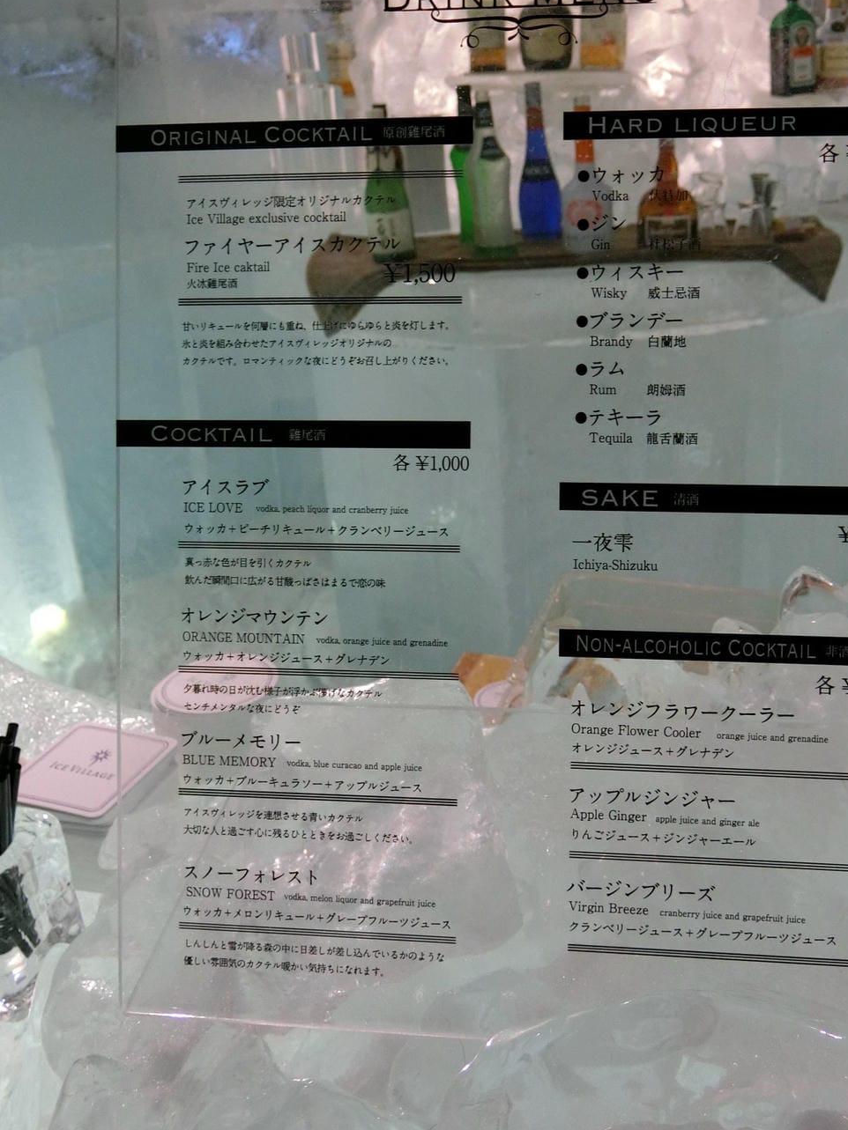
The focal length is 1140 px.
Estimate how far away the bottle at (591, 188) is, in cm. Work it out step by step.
Opposite edges: (585, 138), (589, 250)
True size: about 21.0 cm
Size in the image = sqrt((589 - 585)^2 + (250 - 138)^2) = 112 px
Distance from the camera = focal length * true size / size in the image = 1140 * 21.0 / 112 = 213.8 cm
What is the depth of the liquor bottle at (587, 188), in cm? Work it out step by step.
Opposite edges: (585, 139), (588, 250)
True size: about 20.9 cm
Size in the image = sqrt((588 - 585)^2 + (250 - 139)^2) = 111 px
Distance from the camera = focal length * true size / size in the image = 1140 * 20.9 / 111 = 214.6 cm
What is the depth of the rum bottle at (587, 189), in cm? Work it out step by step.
Opposite edges: (587, 138), (587, 251)
True size: about 21.0 cm
Size in the image = 251 - 138 = 113 px
Distance from the camera = focal length * true size / size in the image = 1140 * 21.0 / 113 = 211.9 cm
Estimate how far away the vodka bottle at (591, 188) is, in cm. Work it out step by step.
Opposite edges: (588, 138), (588, 250)
True size: about 21.0 cm
Size in the image = 250 - 138 = 112 px
Distance from the camera = focal length * true size / size in the image = 1140 * 21.0 / 112 = 213.8 cm
